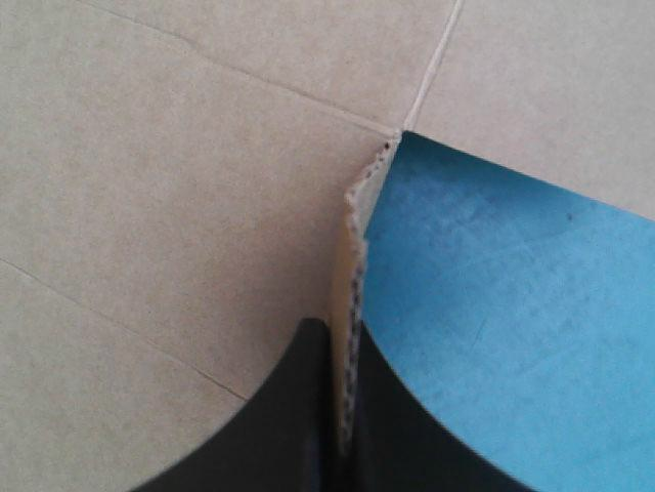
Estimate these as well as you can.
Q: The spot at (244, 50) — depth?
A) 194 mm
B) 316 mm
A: A
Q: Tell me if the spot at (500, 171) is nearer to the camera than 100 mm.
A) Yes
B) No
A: B
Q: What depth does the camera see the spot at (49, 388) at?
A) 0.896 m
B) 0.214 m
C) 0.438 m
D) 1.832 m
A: B
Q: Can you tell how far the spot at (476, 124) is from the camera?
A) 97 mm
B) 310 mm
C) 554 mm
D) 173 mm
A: D
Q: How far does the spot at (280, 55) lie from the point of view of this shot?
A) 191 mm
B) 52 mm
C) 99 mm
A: A
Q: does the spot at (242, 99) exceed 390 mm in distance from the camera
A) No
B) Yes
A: A
